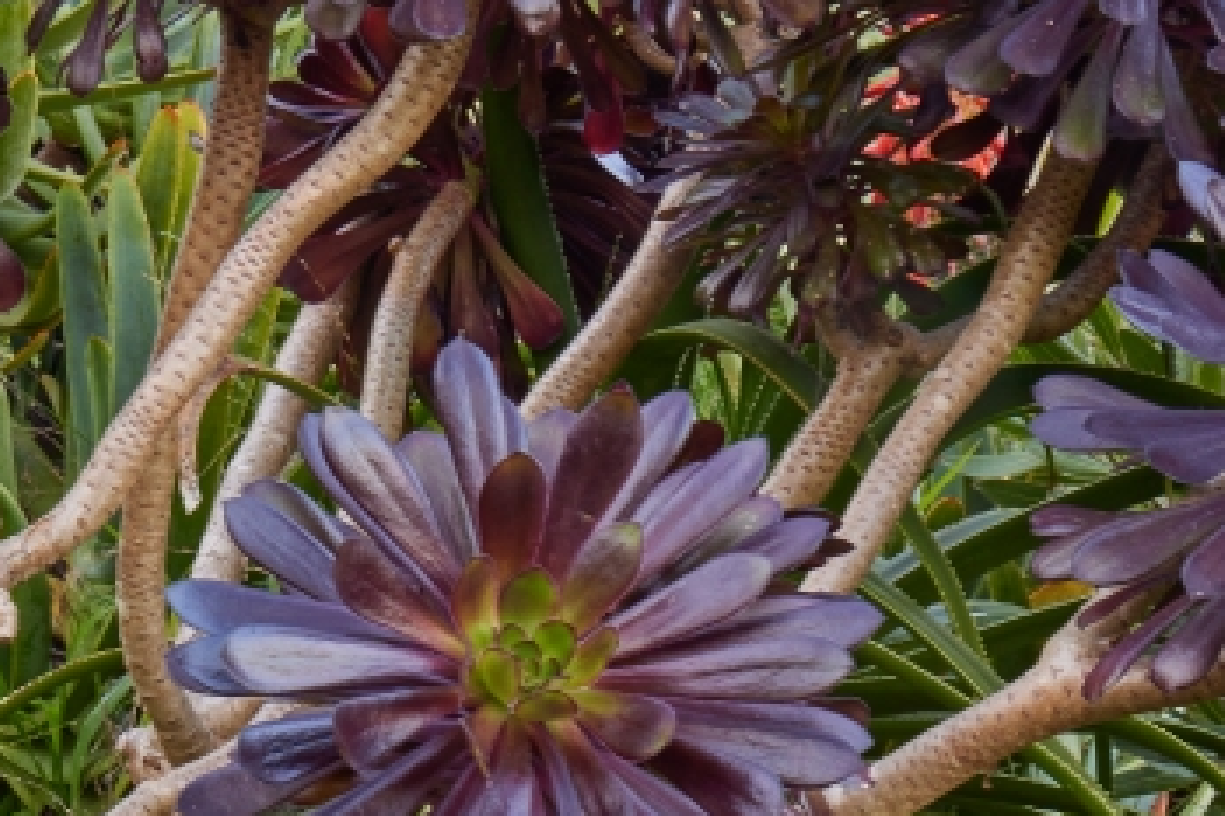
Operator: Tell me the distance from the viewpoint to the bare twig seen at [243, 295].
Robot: I'd say 96.3 cm.
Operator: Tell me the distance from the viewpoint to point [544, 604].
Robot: I'd say 79.0 cm.
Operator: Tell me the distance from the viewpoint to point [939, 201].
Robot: I'd say 103.6 cm.
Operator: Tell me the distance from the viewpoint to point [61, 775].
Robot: I'd say 132.7 cm.
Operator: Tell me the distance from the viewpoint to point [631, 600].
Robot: I'd say 80.1 cm.
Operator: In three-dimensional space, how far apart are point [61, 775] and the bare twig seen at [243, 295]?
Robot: The distance is about 41.3 cm.
